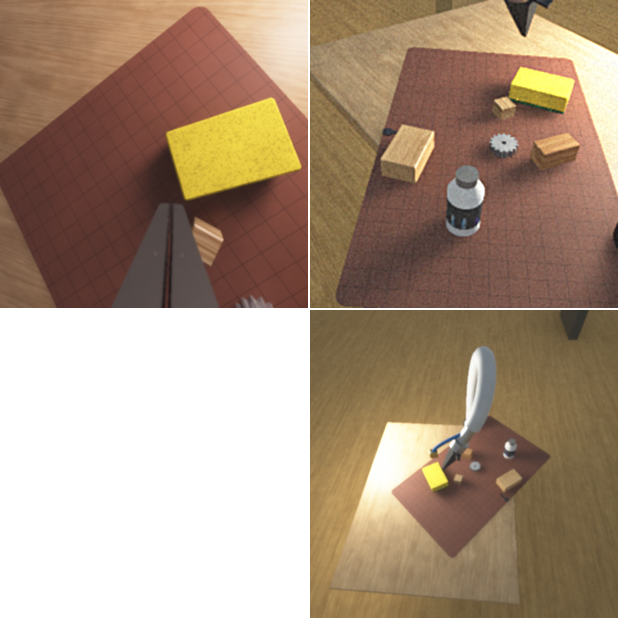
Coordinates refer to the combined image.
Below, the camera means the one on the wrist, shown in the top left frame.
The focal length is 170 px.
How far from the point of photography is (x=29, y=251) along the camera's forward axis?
265mm

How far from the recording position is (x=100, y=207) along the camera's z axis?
0.785 feet

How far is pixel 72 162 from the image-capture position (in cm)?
25.5

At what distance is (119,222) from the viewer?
0.756 ft

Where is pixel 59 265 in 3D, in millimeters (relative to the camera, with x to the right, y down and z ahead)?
(-127, 152, 250)

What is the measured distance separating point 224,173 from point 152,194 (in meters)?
0.10

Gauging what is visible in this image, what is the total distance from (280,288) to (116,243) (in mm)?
196

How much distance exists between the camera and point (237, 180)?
6.24 inches

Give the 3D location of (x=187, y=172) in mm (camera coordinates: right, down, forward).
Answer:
(35, 19, 172)

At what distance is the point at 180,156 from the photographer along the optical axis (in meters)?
0.17

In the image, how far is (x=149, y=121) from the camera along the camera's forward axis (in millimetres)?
229

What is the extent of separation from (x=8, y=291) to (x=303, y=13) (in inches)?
21.42

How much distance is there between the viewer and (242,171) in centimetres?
15.8

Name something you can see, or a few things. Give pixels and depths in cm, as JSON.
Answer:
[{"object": "block", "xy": [207, 239], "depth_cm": 17.4}, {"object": "sponge", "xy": [232, 149], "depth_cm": 16.2}]
